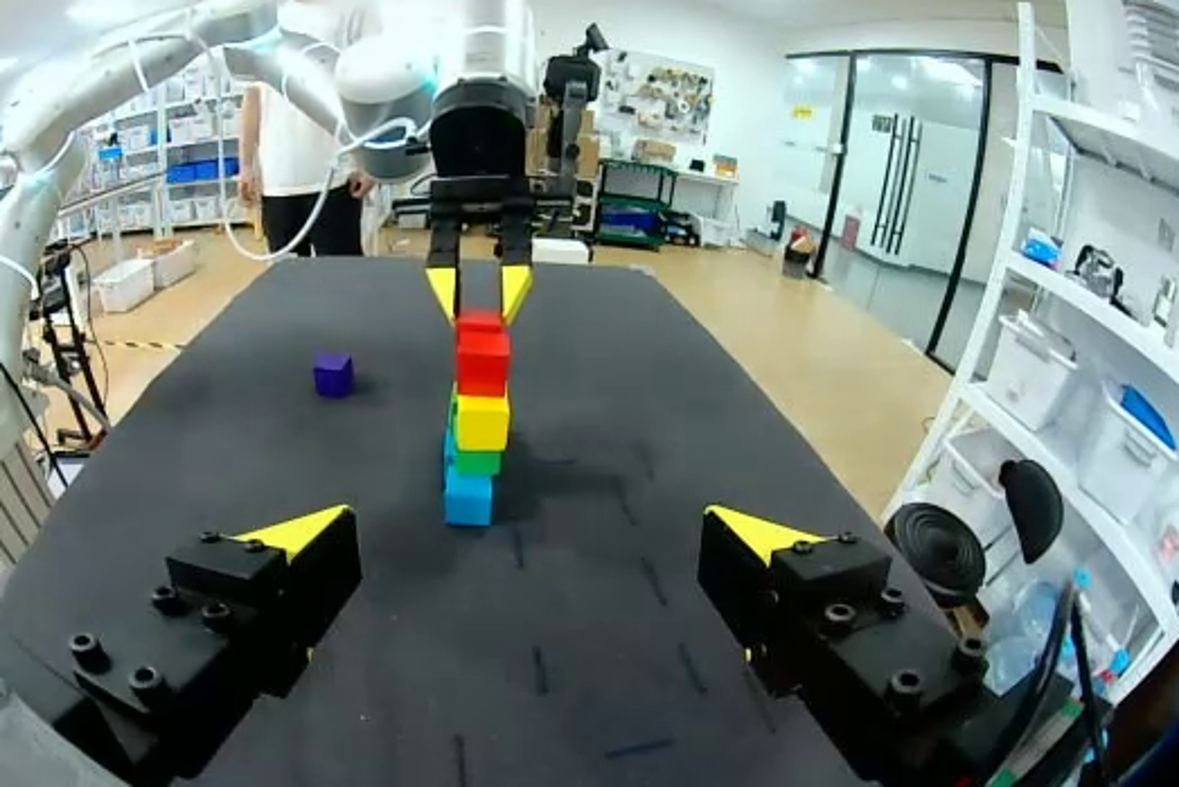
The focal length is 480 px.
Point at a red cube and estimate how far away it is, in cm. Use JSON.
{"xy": [483, 352], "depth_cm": 27.7}
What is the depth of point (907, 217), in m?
2.900
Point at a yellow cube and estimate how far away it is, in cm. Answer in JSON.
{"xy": [483, 418], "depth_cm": 28.0}
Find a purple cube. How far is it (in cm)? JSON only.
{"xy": [334, 364], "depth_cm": 41.5}
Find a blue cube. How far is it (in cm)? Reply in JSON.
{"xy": [470, 492], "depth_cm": 29.4}
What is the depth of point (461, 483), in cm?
29.8
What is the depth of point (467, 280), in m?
0.730
